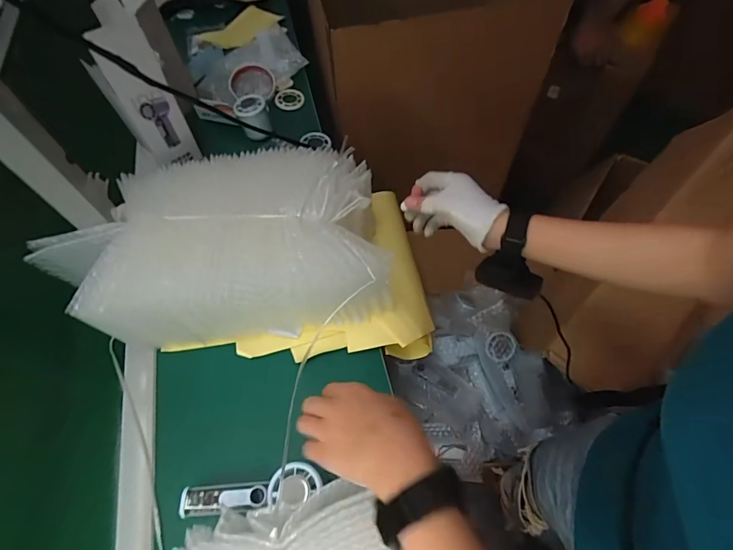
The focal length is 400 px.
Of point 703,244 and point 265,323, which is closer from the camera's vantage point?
point 703,244

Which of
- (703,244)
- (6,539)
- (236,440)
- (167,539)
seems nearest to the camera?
(703,244)

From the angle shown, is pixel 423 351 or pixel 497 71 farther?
pixel 497 71

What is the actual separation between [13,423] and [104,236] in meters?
0.50

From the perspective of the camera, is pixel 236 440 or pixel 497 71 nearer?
pixel 236 440

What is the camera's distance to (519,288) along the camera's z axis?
467 mm

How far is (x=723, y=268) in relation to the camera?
351 millimetres

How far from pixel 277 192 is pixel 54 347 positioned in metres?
0.64

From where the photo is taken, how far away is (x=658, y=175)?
0.83m

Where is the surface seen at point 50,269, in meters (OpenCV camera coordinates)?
(-0.408, -0.007, 0.521)

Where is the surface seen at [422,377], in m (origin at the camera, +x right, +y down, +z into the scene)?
(0.105, 0.191, 0.756)

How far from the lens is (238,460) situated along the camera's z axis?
1.665 ft

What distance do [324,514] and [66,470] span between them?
2.207 feet

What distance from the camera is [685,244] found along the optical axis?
358mm

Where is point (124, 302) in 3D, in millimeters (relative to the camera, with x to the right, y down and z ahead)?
(-268, 31, 448)

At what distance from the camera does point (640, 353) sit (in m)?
0.60

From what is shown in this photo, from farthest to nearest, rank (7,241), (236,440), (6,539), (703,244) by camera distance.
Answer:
(7,241) > (6,539) > (236,440) > (703,244)

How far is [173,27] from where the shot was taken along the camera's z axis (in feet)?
3.18

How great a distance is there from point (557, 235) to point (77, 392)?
2.995 ft

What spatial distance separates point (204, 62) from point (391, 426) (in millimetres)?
876

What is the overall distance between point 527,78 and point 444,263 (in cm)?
54.0

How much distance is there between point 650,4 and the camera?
3.555 feet

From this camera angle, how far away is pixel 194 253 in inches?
18.38
